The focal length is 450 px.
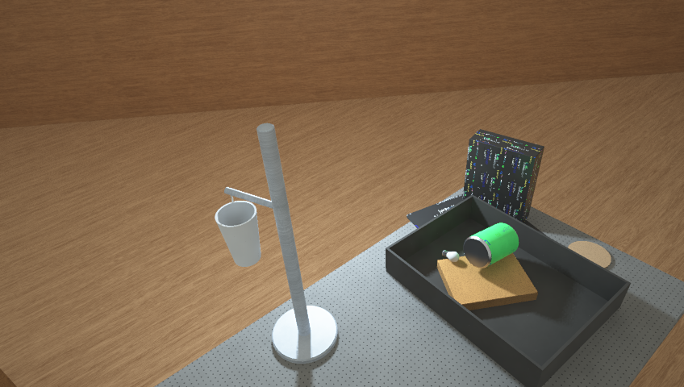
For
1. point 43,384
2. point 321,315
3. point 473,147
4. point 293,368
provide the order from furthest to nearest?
point 43,384 > point 473,147 > point 321,315 > point 293,368

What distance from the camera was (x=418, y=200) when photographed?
7.812 ft

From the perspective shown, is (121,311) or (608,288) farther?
(121,311)

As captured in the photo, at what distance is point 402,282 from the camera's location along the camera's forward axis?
1.037 m

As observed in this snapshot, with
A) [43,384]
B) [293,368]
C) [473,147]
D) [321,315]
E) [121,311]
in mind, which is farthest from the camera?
[121,311]

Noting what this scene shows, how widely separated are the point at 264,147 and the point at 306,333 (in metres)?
0.446

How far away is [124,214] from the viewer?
8.065 ft

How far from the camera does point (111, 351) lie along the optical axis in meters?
1.757

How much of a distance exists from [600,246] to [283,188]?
819 mm

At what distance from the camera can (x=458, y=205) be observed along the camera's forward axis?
1144 mm

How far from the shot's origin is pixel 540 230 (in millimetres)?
1157

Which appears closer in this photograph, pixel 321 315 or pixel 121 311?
pixel 321 315

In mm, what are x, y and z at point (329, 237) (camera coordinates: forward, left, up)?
(2198, 61, -213)

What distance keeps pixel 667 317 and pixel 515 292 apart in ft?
0.991

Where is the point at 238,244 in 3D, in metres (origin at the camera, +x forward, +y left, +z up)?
(0.753, 0.172, -0.085)

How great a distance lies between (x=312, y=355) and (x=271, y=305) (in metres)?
1.027

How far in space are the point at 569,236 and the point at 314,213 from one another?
1413 mm

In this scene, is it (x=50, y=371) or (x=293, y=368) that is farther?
(x=50, y=371)

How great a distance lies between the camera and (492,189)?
1159mm

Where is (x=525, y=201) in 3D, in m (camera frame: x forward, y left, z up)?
(1.117, -0.452, -0.021)

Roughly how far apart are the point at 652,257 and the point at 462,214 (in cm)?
130.3

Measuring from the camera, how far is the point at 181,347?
1.750m

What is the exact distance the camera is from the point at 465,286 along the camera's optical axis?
3.248ft
